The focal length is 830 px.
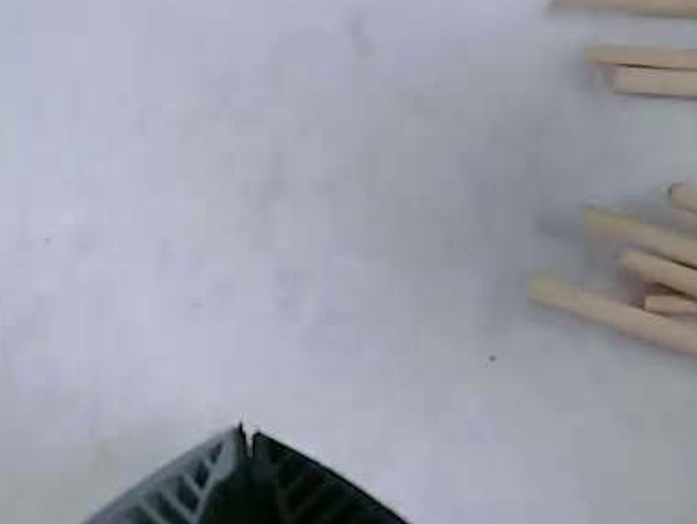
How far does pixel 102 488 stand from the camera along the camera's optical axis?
0.176 meters

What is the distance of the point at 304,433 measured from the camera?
0.173 m

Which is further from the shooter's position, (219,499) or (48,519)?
(48,519)

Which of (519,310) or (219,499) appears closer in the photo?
(219,499)

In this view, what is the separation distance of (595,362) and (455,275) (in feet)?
0.108

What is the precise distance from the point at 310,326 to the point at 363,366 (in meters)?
0.015

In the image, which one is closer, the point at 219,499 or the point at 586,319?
the point at 219,499

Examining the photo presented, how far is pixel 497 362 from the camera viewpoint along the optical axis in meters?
0.173

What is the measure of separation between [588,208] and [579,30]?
0.142 ft

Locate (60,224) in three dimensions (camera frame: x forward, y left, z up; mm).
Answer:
(198, 70, 9)

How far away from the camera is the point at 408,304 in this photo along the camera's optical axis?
0.179m

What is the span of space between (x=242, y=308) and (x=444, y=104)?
65mm

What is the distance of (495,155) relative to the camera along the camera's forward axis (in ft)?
0.614

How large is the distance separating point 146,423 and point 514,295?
3.31 inches

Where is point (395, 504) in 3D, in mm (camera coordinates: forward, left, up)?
(167, -9, -49)

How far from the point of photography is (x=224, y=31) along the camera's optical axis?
208 mm

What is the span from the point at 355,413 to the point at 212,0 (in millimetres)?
112

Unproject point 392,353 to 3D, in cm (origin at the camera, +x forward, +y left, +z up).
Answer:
(17.6, -0.9, -1.9)

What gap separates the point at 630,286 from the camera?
0.175m

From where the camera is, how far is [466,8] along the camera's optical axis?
0.656 feet

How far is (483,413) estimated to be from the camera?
6.69 inches
